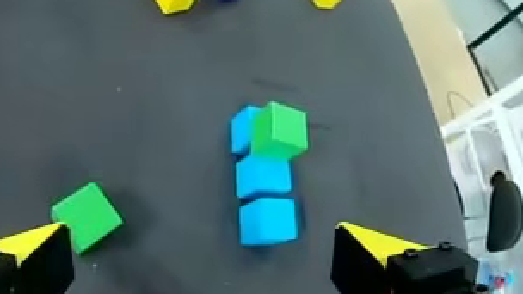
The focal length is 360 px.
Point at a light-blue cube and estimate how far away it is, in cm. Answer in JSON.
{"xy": [267, 220], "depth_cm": 23.8}
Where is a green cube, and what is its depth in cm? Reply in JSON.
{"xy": [88, 215], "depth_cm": 18.9}
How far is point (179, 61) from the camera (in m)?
0.309
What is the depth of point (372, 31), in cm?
49.6
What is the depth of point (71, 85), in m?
0.254
